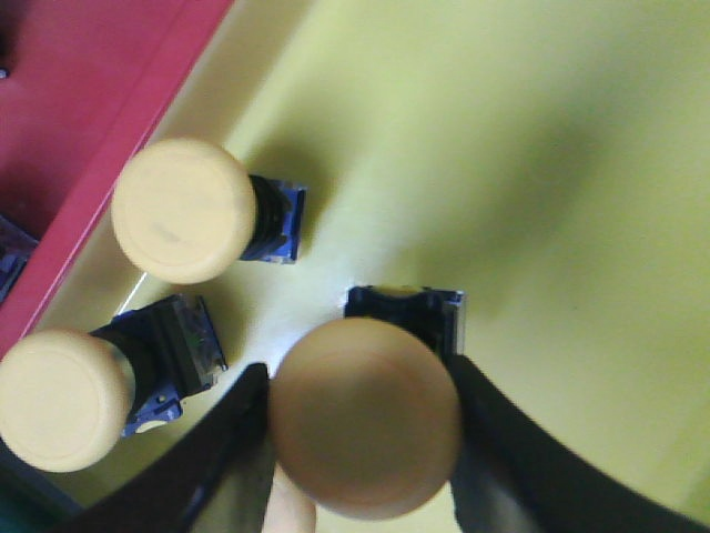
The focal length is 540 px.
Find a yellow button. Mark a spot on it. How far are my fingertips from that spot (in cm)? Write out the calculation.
Where the fingertips would meet: at (365, 403), depth ~ 11.7 cm
Yellow button: at (183, 208), depth ~ 14.5 cm
Forward = object depth - fingertip depth = 14.5 - 11.7 = 2.8 cm
Right of the fingertips ~ -4.7 cm
Down from the fingertips ~ -4.4 cm
Distance = sqrt(forward**2 + right**2 + down**2) = sqrt(2.8**2 + (-4.7)**2 + (-4.4)**2) = 7.0 cm
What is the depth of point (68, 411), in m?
0.148
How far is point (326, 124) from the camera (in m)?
0.215
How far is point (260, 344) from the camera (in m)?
0.220
